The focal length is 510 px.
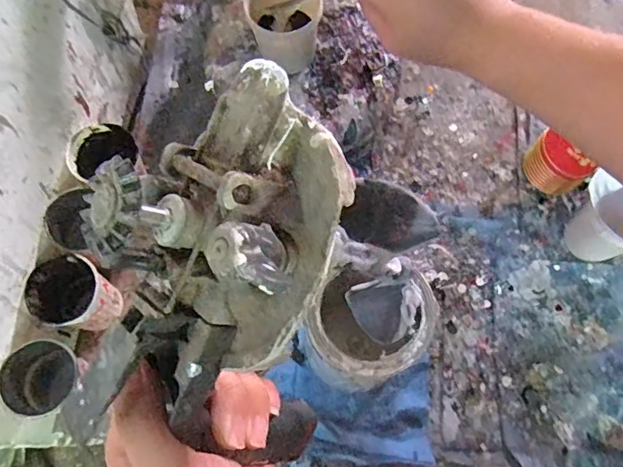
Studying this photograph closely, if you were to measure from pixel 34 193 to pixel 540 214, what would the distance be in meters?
0.554

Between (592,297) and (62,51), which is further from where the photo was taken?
(592,297)

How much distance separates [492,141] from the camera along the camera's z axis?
0.657 m

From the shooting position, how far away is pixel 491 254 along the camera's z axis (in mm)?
597

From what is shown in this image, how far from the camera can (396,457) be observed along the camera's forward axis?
495mm

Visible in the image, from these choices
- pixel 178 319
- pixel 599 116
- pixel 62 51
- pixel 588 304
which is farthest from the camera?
pixel 588 304

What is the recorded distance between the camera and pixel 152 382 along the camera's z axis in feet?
0.782

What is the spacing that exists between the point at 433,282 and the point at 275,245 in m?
0.422

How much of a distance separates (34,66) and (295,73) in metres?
0.262

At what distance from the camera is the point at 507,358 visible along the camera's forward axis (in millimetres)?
553

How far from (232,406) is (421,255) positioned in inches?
15.15

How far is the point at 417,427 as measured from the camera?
1.709 feet

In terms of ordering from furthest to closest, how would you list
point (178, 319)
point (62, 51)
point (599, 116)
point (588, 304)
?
point (588, 304) > point (62, 51) > point (599, 116) > point (178, 319)

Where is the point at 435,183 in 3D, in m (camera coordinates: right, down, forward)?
(0.154, -0.061, 0.632)

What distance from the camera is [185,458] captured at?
230mm

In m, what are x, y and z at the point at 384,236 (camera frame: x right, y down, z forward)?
(0.045, 0.002, 0.312)

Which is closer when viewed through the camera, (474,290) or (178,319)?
(178,319)

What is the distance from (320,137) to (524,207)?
482 millimetres

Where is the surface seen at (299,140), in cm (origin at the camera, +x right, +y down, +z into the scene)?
(-0.5, -3.9, 21.8)

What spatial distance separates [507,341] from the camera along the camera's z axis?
0.559 m

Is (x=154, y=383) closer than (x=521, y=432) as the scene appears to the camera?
Yes

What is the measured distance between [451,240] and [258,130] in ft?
1.454

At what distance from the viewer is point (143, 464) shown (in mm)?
223
